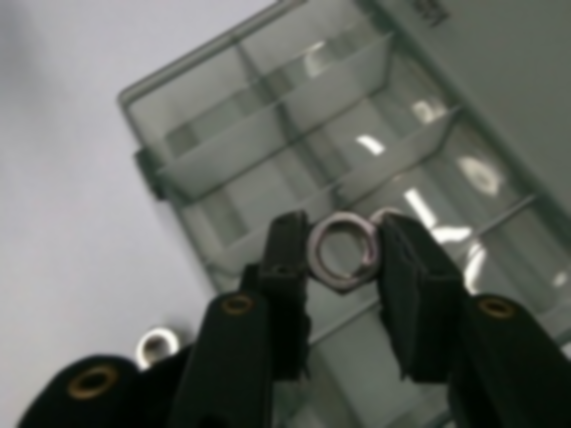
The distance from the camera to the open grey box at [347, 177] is 164 mm.
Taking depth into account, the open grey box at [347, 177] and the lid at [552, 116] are 116 mm apart.
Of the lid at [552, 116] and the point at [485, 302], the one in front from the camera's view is the point at [485, 302].
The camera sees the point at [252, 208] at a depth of 208 mm.
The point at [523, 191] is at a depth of 183 mm.
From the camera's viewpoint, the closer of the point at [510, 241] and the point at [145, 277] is the point at [510, 241].
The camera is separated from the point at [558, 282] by 171 mm.
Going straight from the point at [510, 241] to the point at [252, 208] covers 130 mm.
